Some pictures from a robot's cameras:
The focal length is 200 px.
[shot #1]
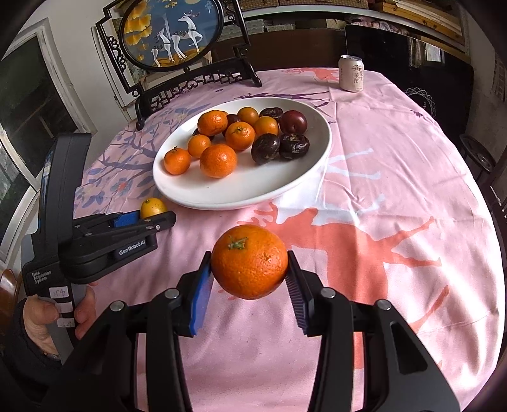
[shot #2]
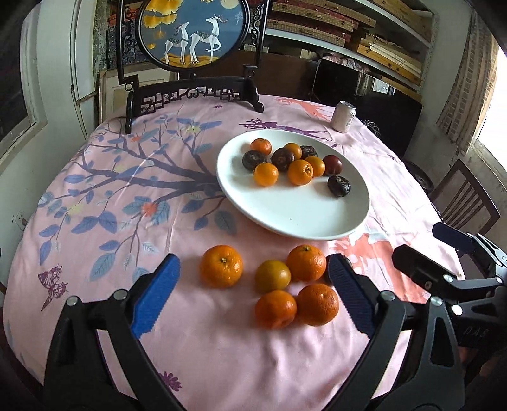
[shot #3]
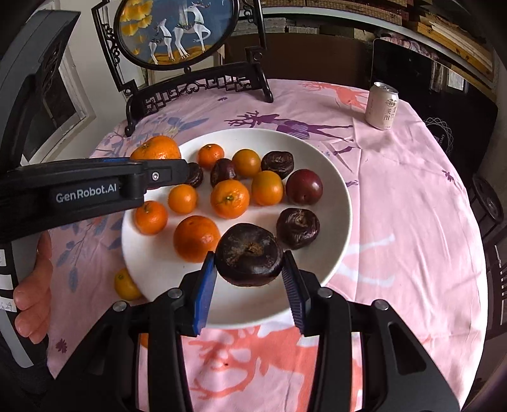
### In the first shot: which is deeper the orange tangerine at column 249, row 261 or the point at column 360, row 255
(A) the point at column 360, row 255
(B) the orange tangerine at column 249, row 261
A

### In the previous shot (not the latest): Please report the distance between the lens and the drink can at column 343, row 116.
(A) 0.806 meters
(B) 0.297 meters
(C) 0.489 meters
C

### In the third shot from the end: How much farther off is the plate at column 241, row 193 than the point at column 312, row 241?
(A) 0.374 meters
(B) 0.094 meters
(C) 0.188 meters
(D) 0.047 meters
D

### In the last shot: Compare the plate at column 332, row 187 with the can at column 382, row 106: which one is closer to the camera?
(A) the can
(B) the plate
B

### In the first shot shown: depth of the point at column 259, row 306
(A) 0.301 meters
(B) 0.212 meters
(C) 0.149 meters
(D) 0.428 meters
C

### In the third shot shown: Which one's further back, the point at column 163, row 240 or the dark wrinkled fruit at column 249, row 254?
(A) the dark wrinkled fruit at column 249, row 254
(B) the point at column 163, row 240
B

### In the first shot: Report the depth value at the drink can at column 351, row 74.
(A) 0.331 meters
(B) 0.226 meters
A

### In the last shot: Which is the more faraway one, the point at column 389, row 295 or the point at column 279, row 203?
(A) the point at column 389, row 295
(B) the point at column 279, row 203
B

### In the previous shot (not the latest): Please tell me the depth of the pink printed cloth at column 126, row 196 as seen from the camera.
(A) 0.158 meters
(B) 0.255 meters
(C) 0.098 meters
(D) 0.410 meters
B

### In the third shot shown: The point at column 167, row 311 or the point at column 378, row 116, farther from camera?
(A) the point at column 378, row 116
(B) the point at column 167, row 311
A

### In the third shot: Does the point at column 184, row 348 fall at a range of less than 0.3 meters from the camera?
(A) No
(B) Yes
B

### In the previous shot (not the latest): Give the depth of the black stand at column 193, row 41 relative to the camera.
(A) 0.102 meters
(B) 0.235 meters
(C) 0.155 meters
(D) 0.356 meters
D

